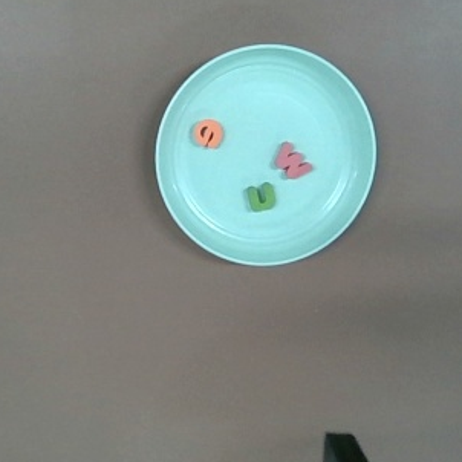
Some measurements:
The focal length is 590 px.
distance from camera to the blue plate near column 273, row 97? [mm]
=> About 535 millimeters from the camera.
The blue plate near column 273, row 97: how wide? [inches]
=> Maybe 7.7 inches.
